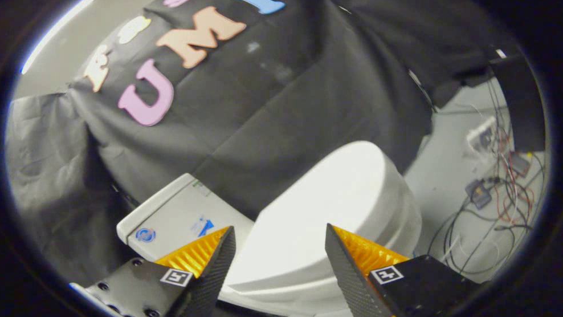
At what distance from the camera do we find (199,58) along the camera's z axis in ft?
2.192

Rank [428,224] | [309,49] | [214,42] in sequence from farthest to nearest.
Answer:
[309,49]
[214,42]
[428,224]

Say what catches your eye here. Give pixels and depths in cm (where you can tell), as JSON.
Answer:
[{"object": "grey floor", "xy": [443, 154], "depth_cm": 62.5}, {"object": "bowl", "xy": [398, 228]}]

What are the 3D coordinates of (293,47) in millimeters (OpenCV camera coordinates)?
(55, -589, 722)

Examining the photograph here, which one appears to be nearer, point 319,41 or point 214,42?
point 214,42

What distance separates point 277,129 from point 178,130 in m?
0.464

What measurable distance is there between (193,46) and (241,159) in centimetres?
66.9

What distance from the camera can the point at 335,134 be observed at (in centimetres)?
78.5

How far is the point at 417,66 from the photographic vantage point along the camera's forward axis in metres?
0.763

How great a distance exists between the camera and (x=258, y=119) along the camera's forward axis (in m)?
0.771

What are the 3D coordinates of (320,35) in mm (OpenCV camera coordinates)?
(194, -706, 727)

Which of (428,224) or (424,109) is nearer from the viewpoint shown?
(428,224)

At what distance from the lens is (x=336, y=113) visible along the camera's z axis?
77.6cm

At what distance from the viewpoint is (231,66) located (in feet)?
2.344

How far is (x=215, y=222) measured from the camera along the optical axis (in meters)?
0.504

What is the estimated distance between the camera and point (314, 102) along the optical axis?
0.770 meters

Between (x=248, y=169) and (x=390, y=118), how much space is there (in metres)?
0.717

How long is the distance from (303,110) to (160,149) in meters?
0.697
